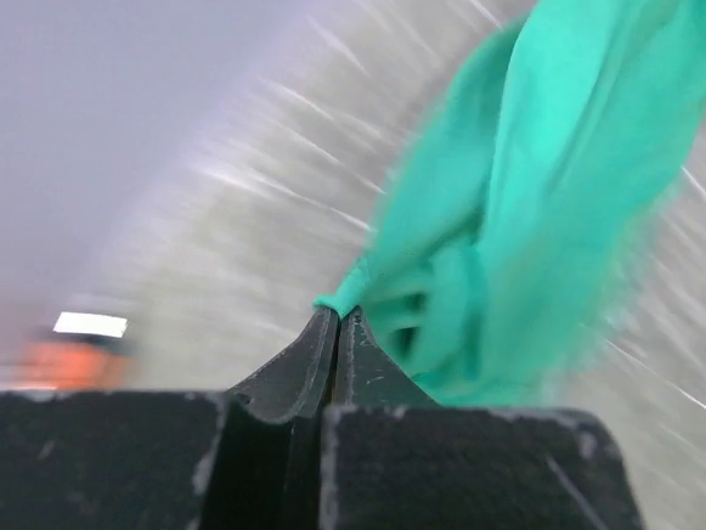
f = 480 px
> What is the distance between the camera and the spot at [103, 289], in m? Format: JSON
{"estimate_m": 0.492}
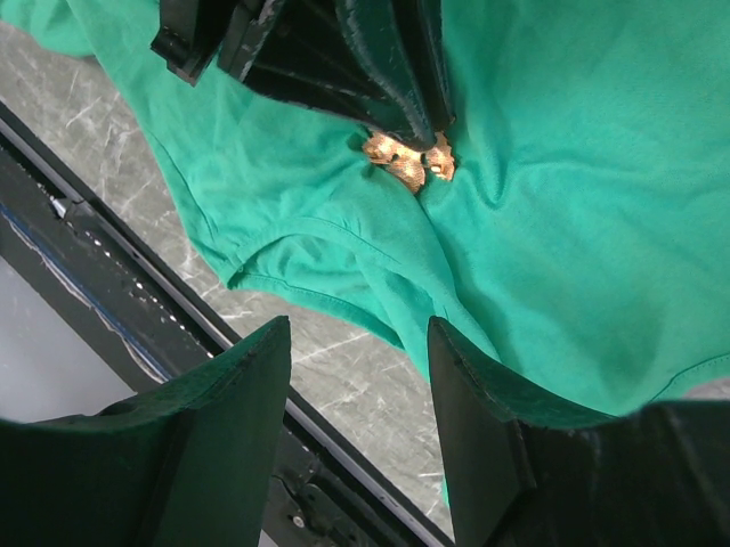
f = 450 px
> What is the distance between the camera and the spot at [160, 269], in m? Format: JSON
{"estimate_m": 0.335}
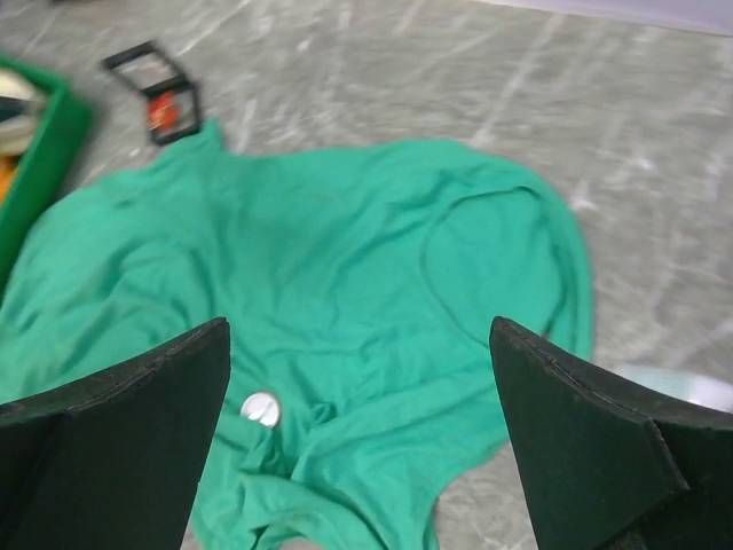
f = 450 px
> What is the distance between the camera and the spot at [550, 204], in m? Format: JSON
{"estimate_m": 0.435}
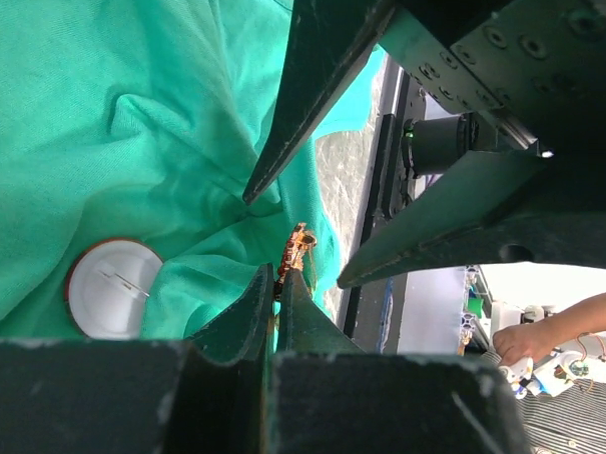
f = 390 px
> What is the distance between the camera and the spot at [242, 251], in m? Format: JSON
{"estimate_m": 0.189}
